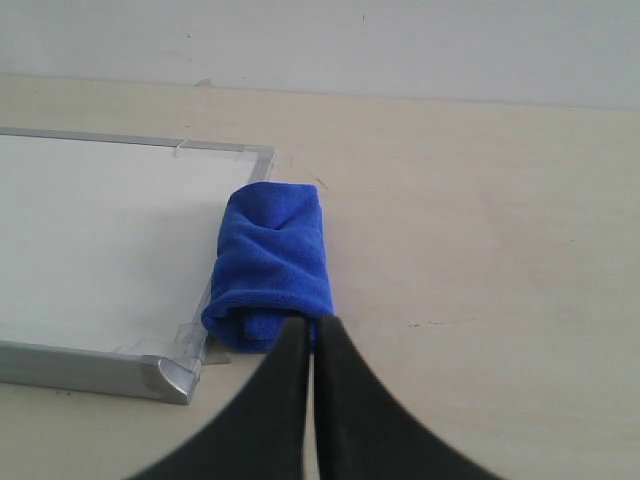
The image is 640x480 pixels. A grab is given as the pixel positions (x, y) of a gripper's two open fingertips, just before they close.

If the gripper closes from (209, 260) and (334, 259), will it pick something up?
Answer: Yes

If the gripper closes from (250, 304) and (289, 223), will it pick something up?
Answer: No

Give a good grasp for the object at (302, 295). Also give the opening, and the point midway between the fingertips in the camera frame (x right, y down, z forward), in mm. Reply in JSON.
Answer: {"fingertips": [[208, 261], [334, 257]], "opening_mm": 90, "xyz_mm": [-34, 29, 355]}

